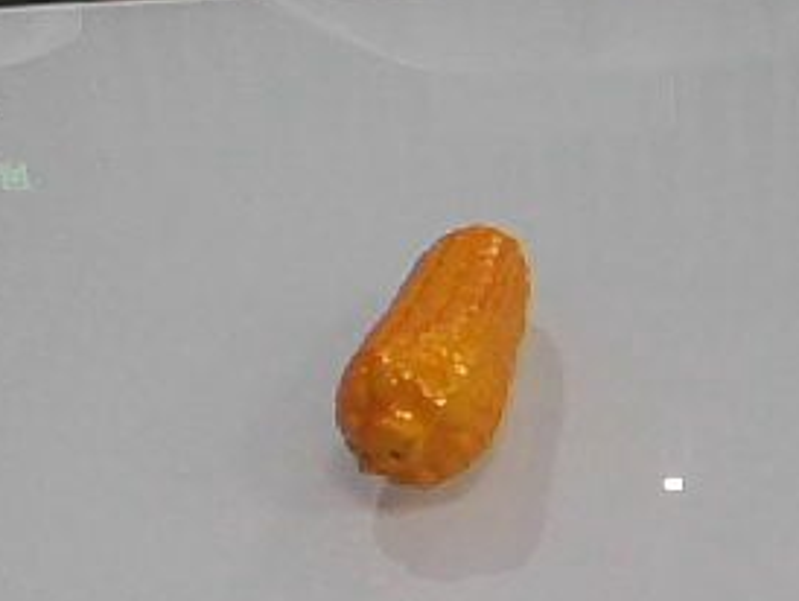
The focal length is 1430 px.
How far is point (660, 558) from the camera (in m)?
0.39
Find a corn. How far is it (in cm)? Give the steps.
Position in the image: (424, 392)
Edge pixels: (383, 316), (505, 397)
Size in pixels = sqrt((505 - 383)^2 + (397 - 316)^2) = 146 px
Physical size ≈ 4.4 cm
Distance from the camera = focal length * physical size / size in pixels = 1430 * 4.4 / 146 = 43.1 cm
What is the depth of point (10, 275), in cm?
57.2
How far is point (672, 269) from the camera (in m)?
0.53
